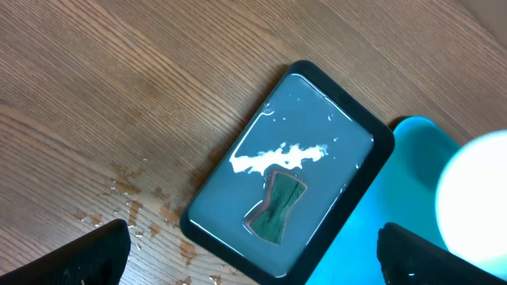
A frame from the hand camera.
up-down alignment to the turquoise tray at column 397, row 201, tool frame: 18.6 centimeters down
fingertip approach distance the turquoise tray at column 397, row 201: 24.9 centimeters
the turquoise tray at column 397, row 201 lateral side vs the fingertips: Right
